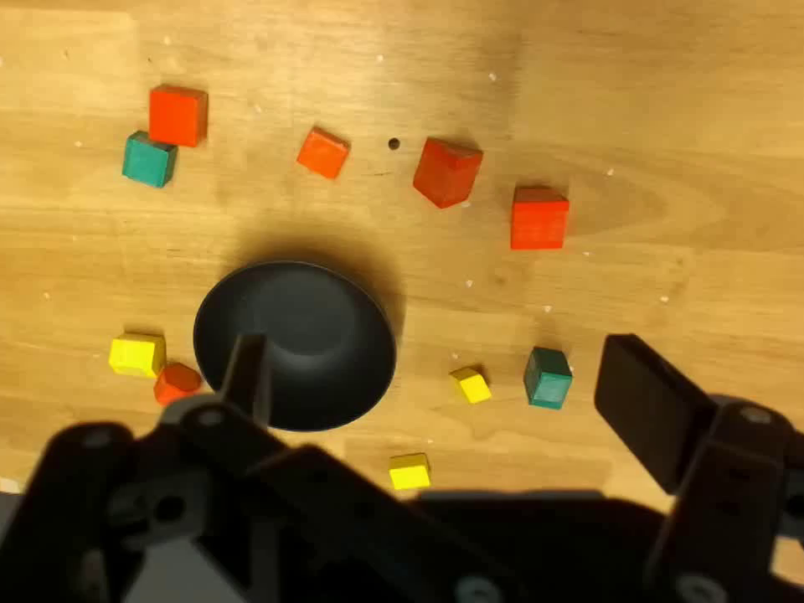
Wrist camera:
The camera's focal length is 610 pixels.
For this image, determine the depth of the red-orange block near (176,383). roughly 0.587 m
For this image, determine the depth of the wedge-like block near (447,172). roughly 0.452 m
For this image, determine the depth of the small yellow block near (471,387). roughly 0.561 m
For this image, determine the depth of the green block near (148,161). roughly 0.486 m
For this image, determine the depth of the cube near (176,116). roughly 0.463 m
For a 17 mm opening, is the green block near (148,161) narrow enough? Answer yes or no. no
